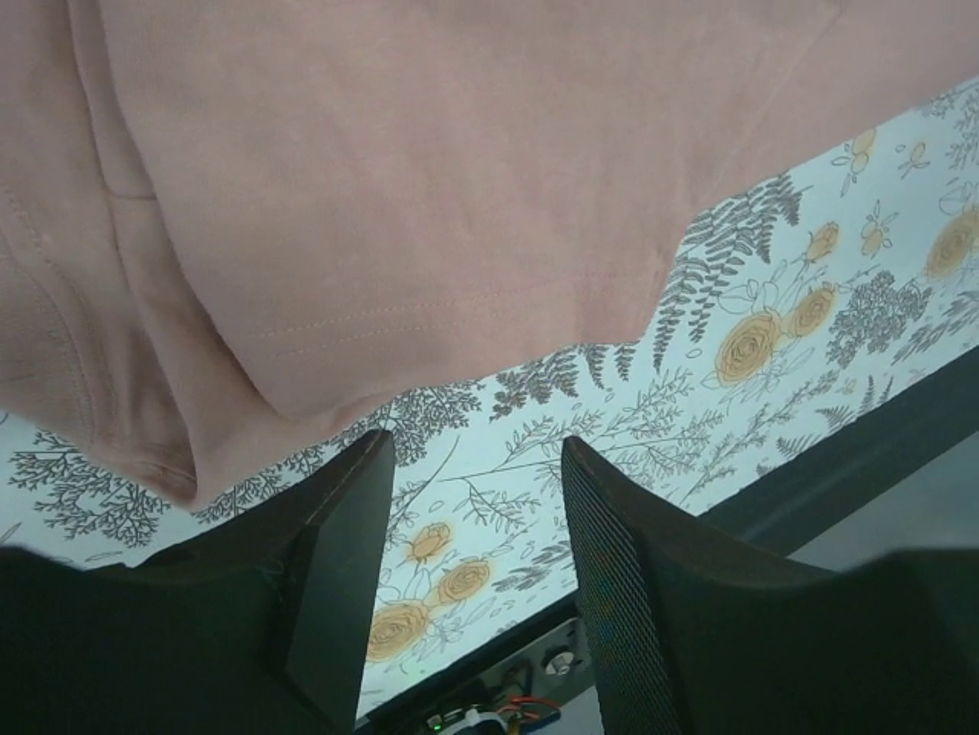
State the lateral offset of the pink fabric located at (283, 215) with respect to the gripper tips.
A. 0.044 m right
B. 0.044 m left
B
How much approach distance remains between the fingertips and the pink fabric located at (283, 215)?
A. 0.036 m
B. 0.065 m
A
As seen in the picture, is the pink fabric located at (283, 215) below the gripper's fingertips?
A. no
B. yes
A
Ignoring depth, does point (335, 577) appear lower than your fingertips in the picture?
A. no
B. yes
B
